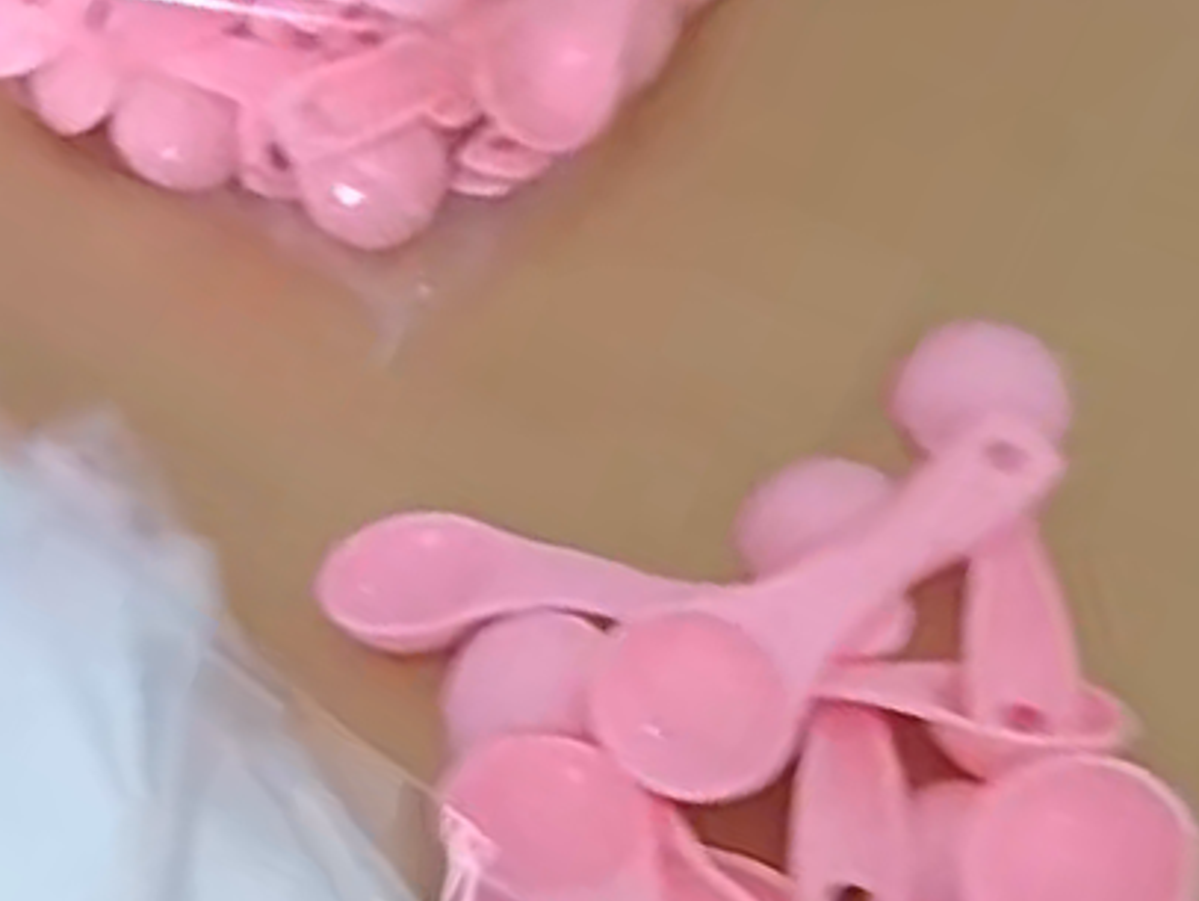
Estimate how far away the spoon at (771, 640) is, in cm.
33.3
